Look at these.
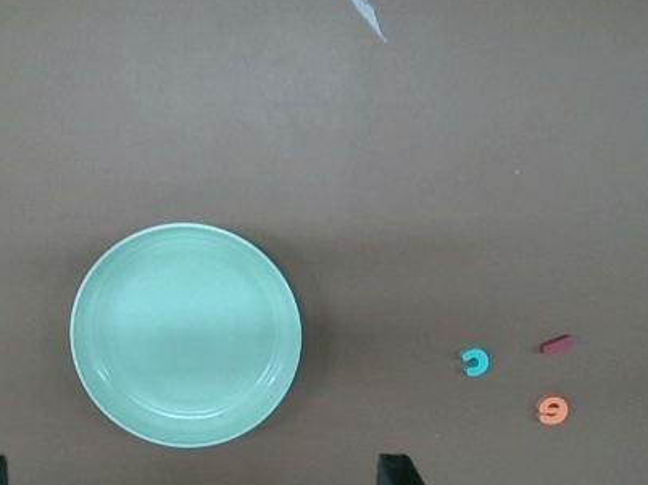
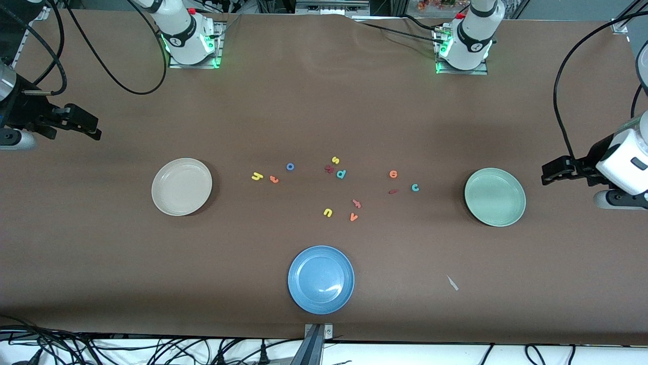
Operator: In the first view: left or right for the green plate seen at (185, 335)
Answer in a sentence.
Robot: With respect to the fingers, the green plate seen at (185, 335) is located on the left.
